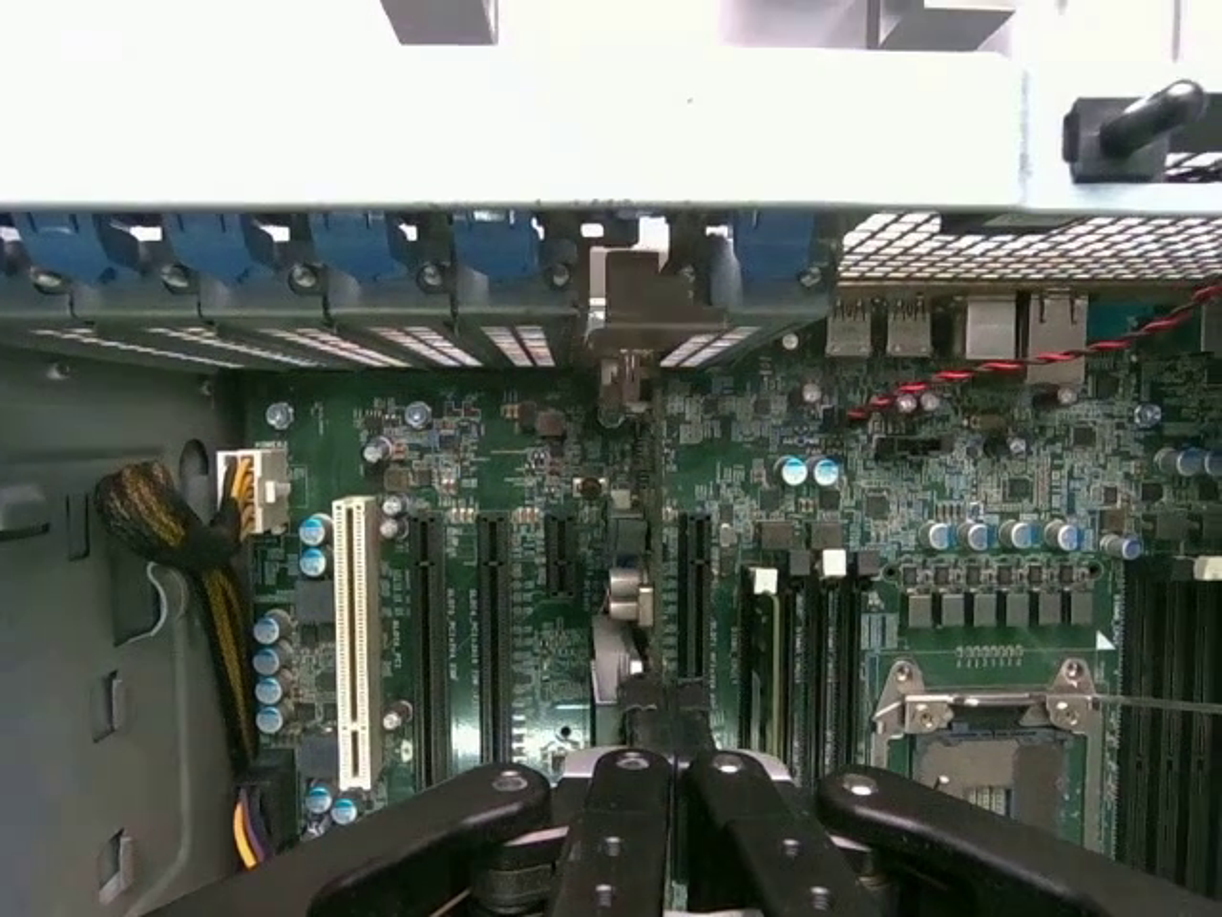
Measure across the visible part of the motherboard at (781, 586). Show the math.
Real size ≈ 27.6 cm
Opposite edges: (252, 576), (1125, 594)
Apparent size = √((1125 - 252)² + (594 - 576)²) = 873 px
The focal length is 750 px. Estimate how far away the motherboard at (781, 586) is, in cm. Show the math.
Depth = focal length · real size / apparent size = 750 · 27.6 / 873 = 23.7 cm
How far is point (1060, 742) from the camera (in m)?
0.238
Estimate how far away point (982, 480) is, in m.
0.236
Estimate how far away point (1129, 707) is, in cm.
23.9
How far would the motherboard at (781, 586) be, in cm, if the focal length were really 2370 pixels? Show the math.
Depth = focal length · real size / apparent size = 2370 · 27.6 / 873 = 74.9 cm
